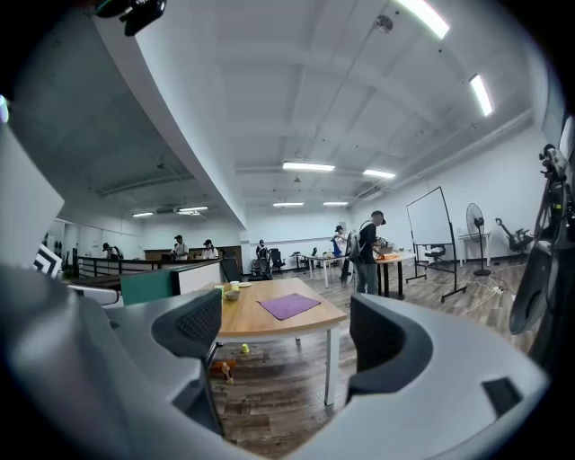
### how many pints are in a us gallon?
8 pints

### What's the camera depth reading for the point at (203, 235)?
approximately 17.4 feet

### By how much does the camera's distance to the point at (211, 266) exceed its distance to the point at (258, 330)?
approximately 3.3 feet

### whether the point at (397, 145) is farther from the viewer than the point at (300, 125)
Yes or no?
yes

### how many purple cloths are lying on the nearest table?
there's one purple cloth on it.

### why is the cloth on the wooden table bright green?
it's not green, the cloth on the table is purple.

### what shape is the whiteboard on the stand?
rectangular

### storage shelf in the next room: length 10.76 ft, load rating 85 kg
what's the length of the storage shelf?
10.76 ft

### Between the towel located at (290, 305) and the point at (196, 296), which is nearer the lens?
the point at (196, 296)

